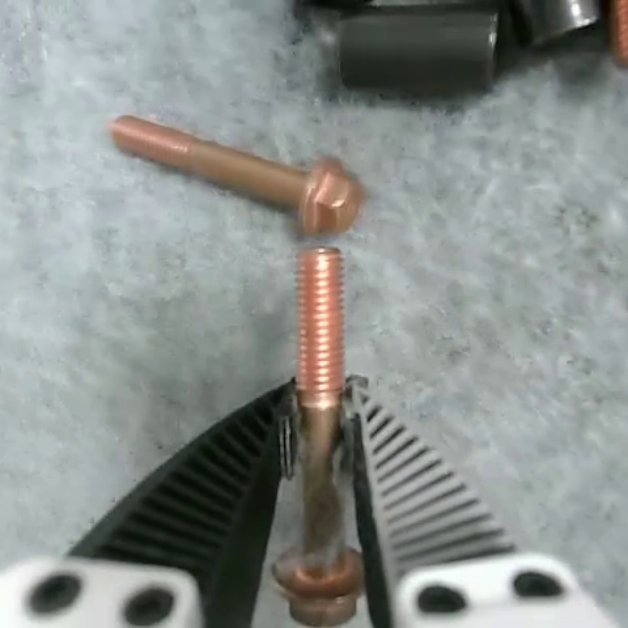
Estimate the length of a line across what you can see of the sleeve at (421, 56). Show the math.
Real span ~ 3.5 cm
Edge pixels: (339, 59), (493, 54)
Apparent span = sqrt((493 - 339)**2 + (59 - 54)**2) = 154 px
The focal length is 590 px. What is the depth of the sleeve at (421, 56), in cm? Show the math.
Distance from the camera = focal length * real span / apparent span = 590 * 3.5 / 154 = 13.4 cm
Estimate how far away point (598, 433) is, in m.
0.151
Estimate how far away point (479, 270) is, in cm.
15.0
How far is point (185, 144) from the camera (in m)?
0.166
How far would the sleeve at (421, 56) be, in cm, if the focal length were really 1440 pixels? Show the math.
Distance from the camera = focal length * real span / apparent span = 1440 * 3.5 / 154 = 32.7 cm
